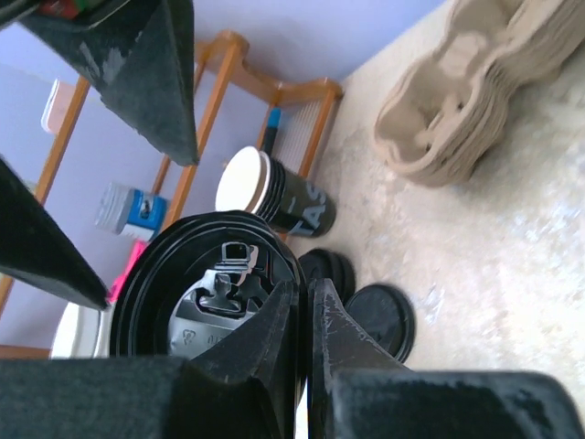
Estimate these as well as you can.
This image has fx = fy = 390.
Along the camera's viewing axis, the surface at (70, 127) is 47.5cm out.
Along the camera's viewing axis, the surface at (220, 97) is 51.0cm out.
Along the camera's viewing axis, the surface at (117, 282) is 57.3cm out.
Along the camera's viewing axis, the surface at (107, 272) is 61.4cm out.
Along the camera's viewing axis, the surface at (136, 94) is 16.5cm out.
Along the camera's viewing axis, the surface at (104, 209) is 50.6cm out.
